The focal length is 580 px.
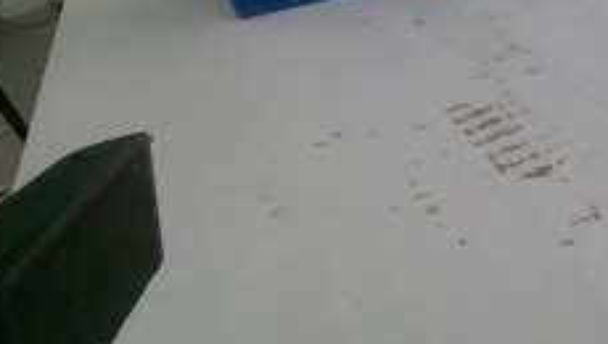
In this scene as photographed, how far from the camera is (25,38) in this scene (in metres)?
2.59

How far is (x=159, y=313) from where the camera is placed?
0.25m

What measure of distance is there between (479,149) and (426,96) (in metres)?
0.06

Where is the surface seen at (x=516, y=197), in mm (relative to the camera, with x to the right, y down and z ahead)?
(98, 12, 258)

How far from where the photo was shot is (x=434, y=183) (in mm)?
276

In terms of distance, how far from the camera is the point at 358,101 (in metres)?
0.35

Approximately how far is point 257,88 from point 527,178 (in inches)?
7.38

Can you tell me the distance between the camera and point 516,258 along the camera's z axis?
23.1cm

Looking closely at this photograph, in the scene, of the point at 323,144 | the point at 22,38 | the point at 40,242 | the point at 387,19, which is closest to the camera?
the point at 40,242

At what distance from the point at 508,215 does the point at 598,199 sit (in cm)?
4.1

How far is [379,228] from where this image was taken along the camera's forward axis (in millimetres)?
260

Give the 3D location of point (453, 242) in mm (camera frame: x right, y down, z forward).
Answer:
(64, 30, 245)

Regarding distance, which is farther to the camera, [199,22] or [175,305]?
[199,22]

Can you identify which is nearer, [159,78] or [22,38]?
[159,78]

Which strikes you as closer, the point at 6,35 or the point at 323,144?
the point at 323,144

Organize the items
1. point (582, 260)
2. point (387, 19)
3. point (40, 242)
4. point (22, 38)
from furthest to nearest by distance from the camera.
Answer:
point (22, 38)
point (387, 19)
point (582, 260)
point (40, 242)

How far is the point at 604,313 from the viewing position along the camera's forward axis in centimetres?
20.3

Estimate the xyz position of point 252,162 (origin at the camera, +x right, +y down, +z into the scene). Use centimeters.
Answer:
(-2.7, -0.6, 31.9)

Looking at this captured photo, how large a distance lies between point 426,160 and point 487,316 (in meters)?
0.10

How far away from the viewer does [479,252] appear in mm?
237

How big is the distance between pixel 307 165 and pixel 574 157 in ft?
0.44

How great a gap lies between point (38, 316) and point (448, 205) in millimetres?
218

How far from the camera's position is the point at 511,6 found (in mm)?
414
